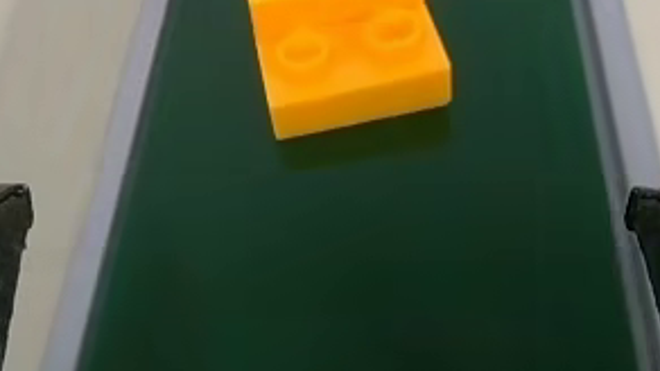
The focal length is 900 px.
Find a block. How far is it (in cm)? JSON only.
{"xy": [380, 64], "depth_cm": 14.8}
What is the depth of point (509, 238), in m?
0.130
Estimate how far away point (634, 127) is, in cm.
19.1
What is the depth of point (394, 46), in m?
0.145
